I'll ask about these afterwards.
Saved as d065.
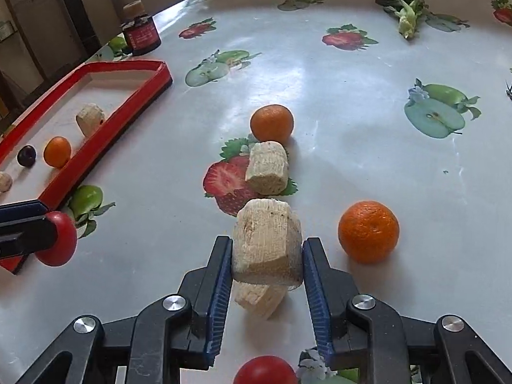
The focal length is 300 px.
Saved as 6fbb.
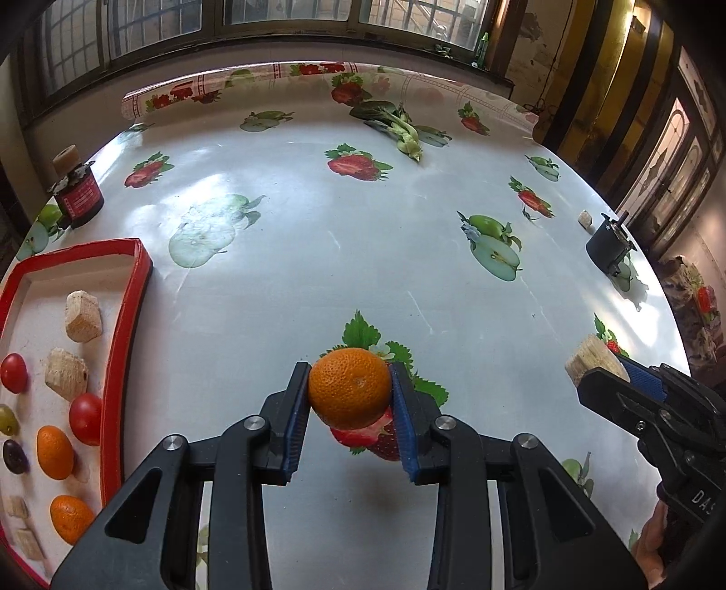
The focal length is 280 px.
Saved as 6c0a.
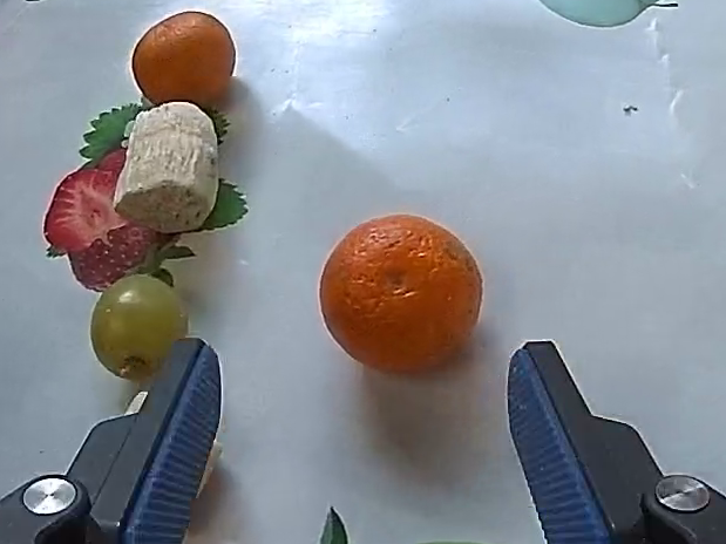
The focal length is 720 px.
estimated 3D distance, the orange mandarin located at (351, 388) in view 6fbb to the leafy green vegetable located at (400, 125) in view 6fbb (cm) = 38.0
